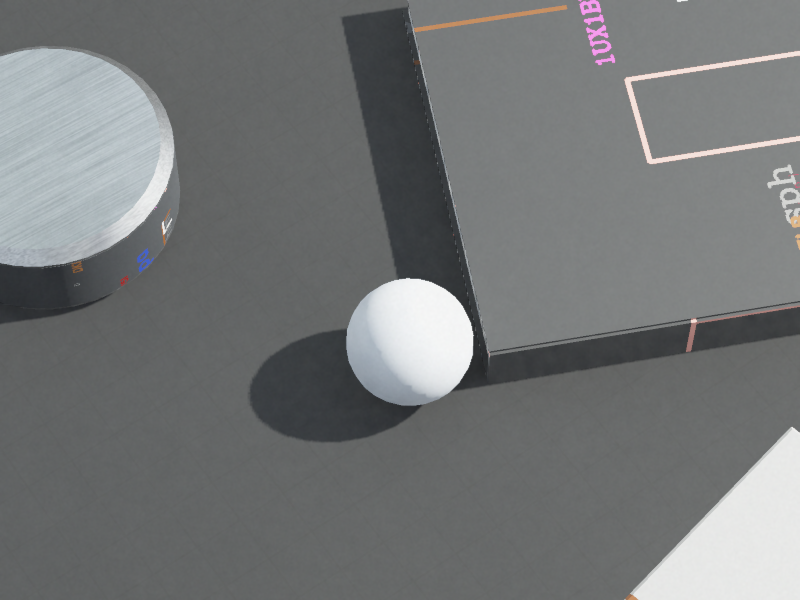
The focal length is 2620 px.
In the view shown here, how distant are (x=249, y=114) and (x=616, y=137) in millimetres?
126

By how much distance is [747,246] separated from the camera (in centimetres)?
83.9

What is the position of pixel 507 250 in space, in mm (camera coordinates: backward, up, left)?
(-838, 16, -34)

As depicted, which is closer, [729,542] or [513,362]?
[729,542]

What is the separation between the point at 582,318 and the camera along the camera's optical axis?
825 millimetres

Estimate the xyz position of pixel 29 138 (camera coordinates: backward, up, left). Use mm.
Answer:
(-841, 52, 119)

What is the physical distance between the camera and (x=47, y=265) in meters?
0.822

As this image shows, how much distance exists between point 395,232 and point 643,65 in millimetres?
100

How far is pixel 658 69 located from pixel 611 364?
105 millimetres

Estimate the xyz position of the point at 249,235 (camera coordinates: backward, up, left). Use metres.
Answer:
(-0.864, 0.021, 0.050)

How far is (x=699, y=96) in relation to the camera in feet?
2.847

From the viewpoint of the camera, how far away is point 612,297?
0.829 m

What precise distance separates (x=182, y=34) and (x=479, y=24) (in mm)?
104

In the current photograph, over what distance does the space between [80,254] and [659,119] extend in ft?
0.641

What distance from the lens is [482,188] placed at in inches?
33.45

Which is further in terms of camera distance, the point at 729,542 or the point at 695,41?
the point at 695,41

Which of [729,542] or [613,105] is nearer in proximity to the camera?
[729,542]

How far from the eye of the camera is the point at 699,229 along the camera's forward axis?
33.14 inches

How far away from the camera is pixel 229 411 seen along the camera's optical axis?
2.727 feet

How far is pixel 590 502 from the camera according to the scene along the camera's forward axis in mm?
815

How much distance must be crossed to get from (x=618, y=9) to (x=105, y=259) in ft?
0.642
